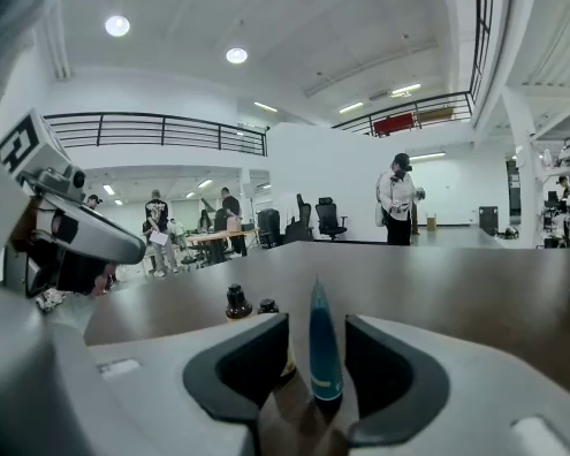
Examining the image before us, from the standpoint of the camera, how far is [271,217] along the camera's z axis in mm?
4500

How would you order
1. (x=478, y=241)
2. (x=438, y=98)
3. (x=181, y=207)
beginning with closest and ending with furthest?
(x=478, y=241)
(x=438, y=98)
(x=181, y=207)

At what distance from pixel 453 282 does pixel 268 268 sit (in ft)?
1.451

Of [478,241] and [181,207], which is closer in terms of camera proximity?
[478,241]

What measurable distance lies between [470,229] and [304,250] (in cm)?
541.6

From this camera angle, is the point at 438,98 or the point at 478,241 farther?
the point at 438,98

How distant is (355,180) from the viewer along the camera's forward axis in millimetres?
3457

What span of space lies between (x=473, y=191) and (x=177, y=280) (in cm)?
634.6

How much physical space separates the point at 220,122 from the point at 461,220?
784.1cm

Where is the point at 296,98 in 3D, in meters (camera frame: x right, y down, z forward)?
(0.298, -5.414, 6.363)

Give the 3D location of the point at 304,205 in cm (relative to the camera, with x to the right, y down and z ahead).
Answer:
(25.6, -30.0, 230.0)

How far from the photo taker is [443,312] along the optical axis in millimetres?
159

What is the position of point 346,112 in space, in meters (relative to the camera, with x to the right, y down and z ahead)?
(2.681, -5.515, 7.011)

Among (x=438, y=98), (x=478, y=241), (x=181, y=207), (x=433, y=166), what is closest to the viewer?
(x=478, y=241)

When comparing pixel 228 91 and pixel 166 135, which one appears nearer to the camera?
pixel 166 135

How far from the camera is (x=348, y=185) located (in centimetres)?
358.8

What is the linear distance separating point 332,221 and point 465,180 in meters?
4.268

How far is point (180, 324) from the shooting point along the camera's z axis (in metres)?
0.251

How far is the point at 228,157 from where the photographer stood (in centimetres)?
462.1

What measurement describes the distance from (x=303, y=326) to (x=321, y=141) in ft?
14.286

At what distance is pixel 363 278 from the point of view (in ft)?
1.087

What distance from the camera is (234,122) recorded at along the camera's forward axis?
515.2cm

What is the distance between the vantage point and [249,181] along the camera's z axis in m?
5.044
